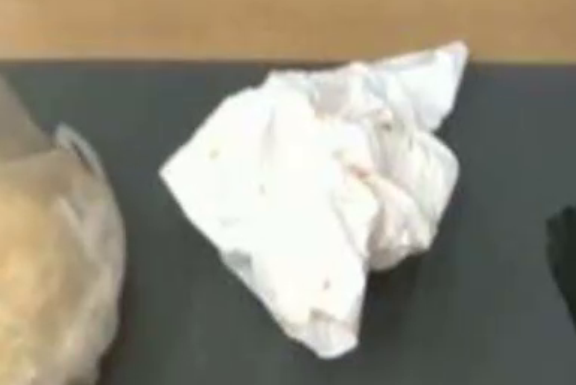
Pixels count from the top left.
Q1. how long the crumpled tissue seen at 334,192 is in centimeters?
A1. Around 11.7 centimetres long.

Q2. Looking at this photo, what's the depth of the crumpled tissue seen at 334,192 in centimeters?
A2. The camera is 21.2 centimetres from the crumpled tissue seen at 334,192.

